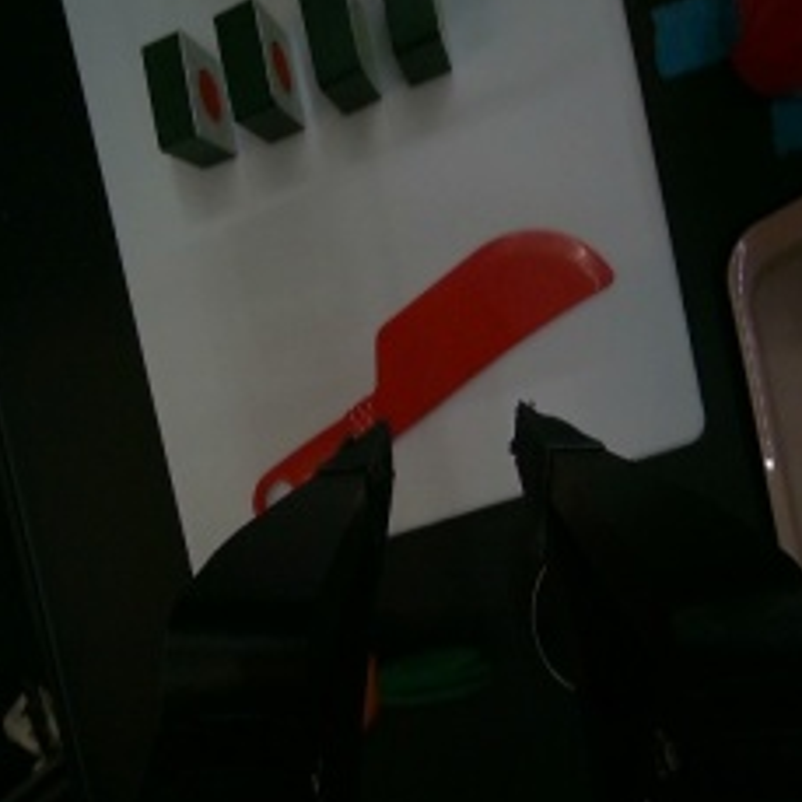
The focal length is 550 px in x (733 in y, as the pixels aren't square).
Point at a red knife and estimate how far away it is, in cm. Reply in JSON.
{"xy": [523, 281], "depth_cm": 26.2}
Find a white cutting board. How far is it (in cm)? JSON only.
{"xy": [264, 281], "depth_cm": 28.4}
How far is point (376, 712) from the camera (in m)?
0.284
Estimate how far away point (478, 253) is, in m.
0.265
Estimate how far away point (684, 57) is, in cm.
24.8
